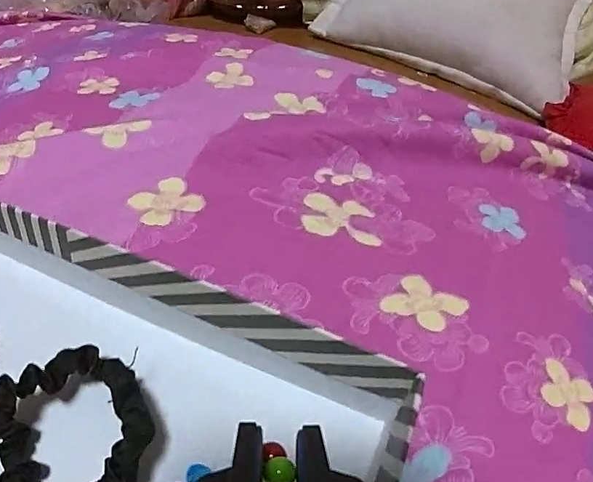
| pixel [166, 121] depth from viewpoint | 11.2 inches |
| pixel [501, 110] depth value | 22.5 inches |
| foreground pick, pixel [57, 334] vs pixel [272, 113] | Pixel [57, 334] |
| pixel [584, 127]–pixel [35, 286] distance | 23.8 inches |
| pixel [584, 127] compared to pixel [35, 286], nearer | Pixel [35, 286] |
